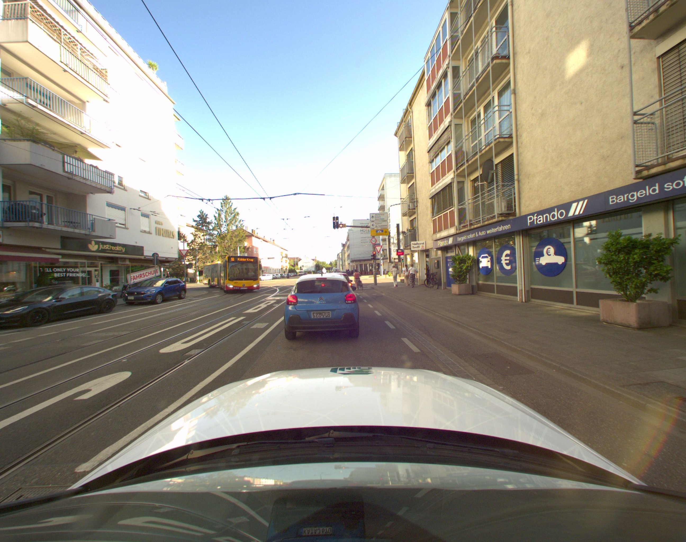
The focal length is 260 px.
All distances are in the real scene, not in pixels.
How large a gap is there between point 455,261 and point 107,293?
17.1 metres

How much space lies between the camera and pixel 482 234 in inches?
410

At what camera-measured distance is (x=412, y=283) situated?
18.1 meters

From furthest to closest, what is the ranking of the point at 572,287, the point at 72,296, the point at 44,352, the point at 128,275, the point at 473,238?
the point at 128,275 > the point at 72,296 > the point at 473,238 > the point at 572,287 > the point at 44,352

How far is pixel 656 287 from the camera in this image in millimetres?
5234

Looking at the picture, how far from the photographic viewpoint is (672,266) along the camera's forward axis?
5.08 m

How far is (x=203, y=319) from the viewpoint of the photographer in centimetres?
884

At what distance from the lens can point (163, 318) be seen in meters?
9.44

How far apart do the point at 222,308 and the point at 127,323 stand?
343cm

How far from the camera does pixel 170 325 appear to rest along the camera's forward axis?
811cm

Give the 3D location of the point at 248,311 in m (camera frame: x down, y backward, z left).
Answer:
(1.65, -10.25, 3.98)

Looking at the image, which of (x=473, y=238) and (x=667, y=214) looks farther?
(x=473, y=238)

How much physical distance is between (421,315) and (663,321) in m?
5.08

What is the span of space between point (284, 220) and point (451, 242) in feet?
38.6

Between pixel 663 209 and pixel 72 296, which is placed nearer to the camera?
pixel 663 209

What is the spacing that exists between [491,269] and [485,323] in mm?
5423

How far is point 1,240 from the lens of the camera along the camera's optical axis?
1155cm

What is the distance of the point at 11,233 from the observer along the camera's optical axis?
470 inches

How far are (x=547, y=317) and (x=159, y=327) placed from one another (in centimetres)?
1073

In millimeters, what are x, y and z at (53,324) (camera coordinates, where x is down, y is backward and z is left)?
(2125, -10099, 11584)

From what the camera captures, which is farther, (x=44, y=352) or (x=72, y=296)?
(x=72, y=296)

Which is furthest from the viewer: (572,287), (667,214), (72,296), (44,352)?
(72,296)

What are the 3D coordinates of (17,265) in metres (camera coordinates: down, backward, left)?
(-0.19, -12.70, 16.37)
